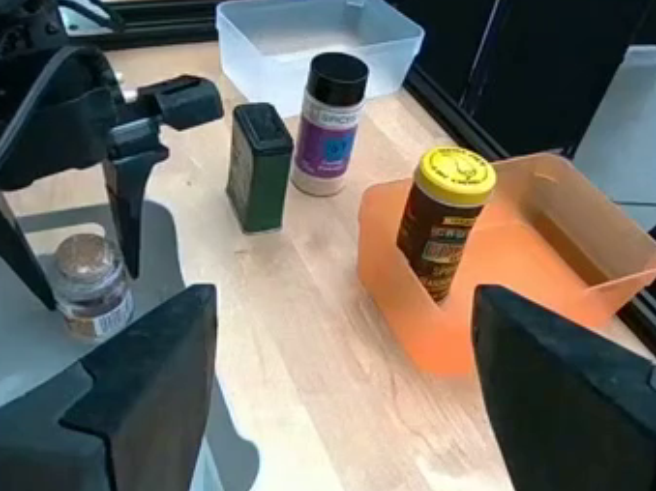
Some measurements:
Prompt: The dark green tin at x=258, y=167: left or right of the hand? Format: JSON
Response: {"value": "left"}

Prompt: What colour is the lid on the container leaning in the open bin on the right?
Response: The lid is yellow.

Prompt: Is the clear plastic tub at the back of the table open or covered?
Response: Open, with no lid on

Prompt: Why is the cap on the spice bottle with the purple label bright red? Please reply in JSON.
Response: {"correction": "The cap on the bottle with the purple label is black, not bright red."}

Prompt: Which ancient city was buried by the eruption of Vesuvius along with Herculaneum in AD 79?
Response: Pompeii

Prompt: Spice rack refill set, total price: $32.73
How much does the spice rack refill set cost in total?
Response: $32.73

